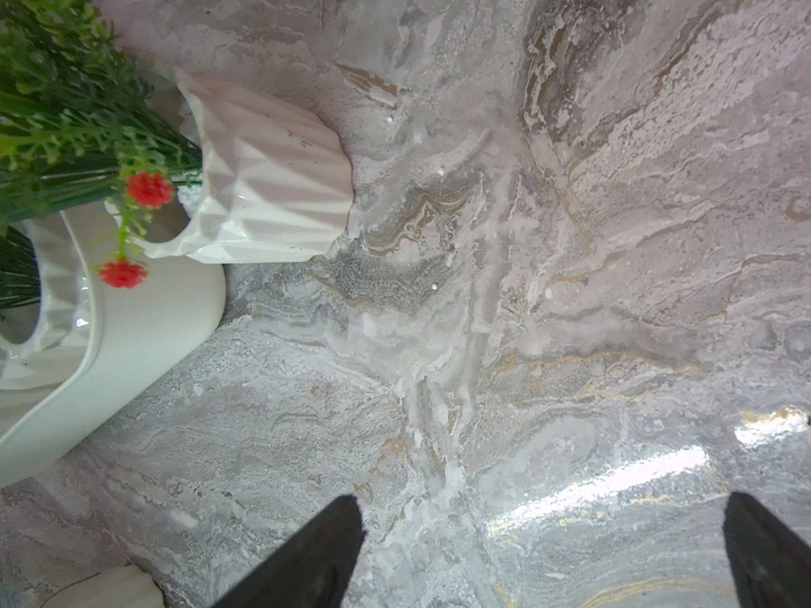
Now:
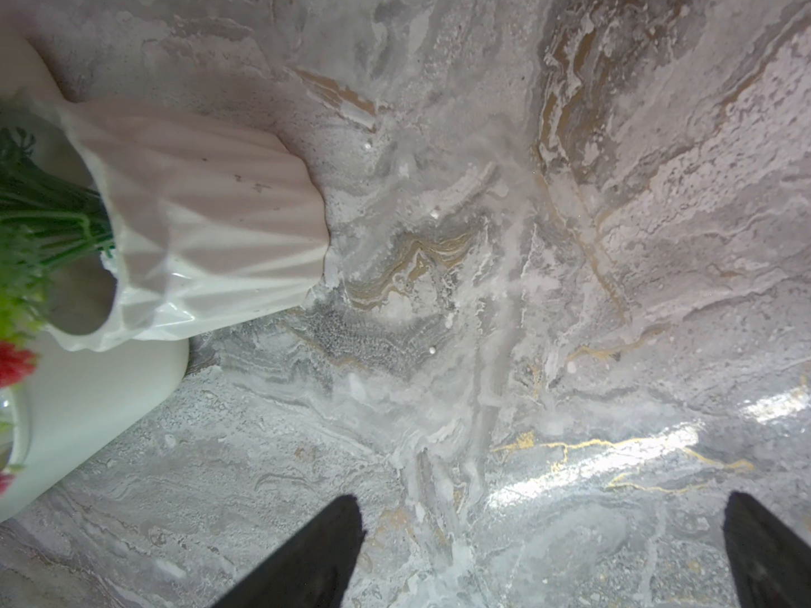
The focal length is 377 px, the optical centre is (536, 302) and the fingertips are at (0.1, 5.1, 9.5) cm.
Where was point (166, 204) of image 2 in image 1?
[239, 142]
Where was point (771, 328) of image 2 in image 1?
[704, 248]
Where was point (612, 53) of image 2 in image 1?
[578, 42]
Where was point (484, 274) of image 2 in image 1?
[479, 219]
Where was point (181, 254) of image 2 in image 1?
[246, 181]
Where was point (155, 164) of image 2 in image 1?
[233, 113]
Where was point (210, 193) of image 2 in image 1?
[269, 139]
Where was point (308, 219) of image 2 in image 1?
[339, 177]
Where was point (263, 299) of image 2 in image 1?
[299, 237]
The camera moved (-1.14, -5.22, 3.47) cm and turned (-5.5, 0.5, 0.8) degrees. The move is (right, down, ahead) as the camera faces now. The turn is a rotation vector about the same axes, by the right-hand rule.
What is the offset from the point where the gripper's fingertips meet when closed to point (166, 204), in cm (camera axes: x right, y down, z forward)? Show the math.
Same point in image 1: (239, 142)
Lens distortion: small
Corrected for the turn = (239, 142) rotated by (5.5, -0.5, -0.8) degrees = (217, 100)
Disparity in y = 100 - 204 = -104 px
Pixels from centre = 100 - 302 = -202 px
Depth = (focal length * move down - pixels from centre * move ahead) / disparity = (377 * (-5.22) - (-202) * 3.47) / (-104) = (-1967.94 - (-700.94)) / (-104) = -1267 / (-104) = 12.2 cm
Right of the camera ≈ -12.0 cm
Down from the camera ≈ -3.0 cm
From the fingertips = (right, down, depth) - fingertips = (-12.0, -3.0, 12.2) - (0.1, 5.1, 9.5) = (-12.1, -8.1, 2.7) cm
Between the fingers? no
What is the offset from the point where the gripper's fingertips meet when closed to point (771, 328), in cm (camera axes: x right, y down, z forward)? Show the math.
Same point in image 1: (704, 248)
Lens distortion: small
Corrected for the turn = (704, 248) rotated by (5.5, -0.5, -0.8) degrees = (702, 208)
Disparity in y = 208 - 328 = -120 px
Pixels from centre = 208 - 302 = -94 px
Depth = (focal length * move down - pixels from centre * move ahead) / disparity = (377 * (-5.22) - (-94) * 3.47) / (-120) = (-1967.94 - (-326.18)) / (-120) = -1641.76 / (-120) = 13.7 cm
Right of the camera = (x - centre x) * depth / focal length = (771 - 536) * 13.7 / 377 = 8.5 cm
Down from the camera = (y - centre y) * depth / focal length = (328 - 302) * 13.7 / 377 = 0.9 cm
From the fingertips = (right, down, depth) - fingertips = (8.5, 0.9, 13.7) - (0.1, 5.1, 9.5) = (8.4, -4.2, 4.2) cm
Between the fingers? no
